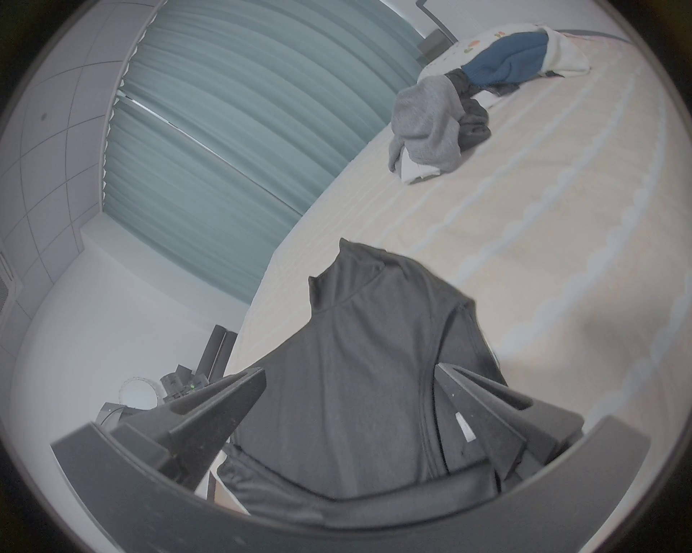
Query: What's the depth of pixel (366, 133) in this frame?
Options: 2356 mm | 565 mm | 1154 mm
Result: 1154 mm
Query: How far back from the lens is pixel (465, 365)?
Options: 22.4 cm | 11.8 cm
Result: 11.8 cm
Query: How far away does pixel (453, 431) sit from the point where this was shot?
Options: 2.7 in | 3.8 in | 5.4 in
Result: 3.8 in
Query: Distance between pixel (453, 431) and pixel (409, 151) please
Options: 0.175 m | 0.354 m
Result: 0.354 m
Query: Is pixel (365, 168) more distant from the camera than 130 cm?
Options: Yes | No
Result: No
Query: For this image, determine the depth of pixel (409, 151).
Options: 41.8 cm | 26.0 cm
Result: 26.0 cm
